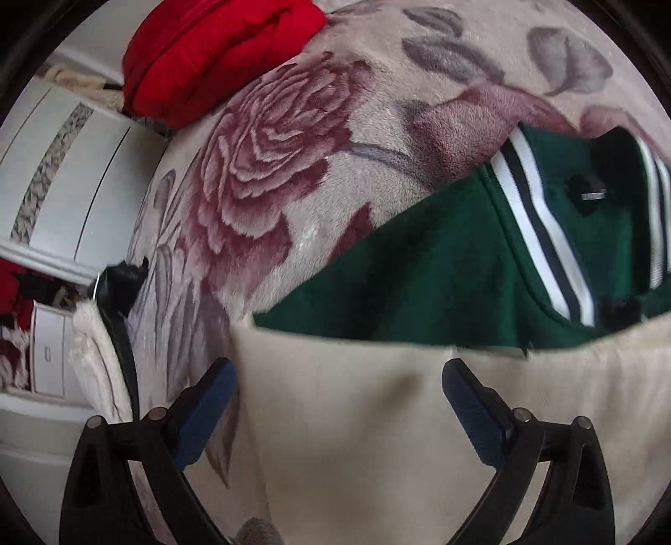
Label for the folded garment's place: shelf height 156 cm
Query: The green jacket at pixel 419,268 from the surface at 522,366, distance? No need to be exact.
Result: 10 centimeters.
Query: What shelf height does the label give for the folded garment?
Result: 156 cm
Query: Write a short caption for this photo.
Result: Gripper above clothes on a bed
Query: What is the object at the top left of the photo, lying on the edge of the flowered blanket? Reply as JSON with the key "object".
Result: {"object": "bundle of red fabric"}
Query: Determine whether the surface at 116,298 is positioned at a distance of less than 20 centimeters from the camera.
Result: No.
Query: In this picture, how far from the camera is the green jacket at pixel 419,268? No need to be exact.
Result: 17 centimeters.
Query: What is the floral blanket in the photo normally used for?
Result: Keeping warm in bed
